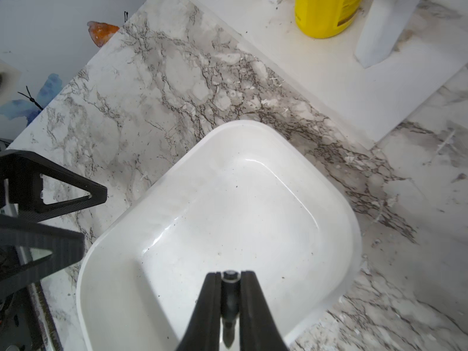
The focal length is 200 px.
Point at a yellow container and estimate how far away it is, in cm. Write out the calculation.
Pixel: (326, 15)
Edges: (295, 17), (353, 17)
Span in the image = 353 − 295 = 58 px
Real span ≈ 6.4 cm
Depth = focal length × real span / span in the image = 200 × 6.4 / 58 = 22.1 cm
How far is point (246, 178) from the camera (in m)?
0.24
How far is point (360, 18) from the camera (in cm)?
24.1
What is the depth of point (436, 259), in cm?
17.5
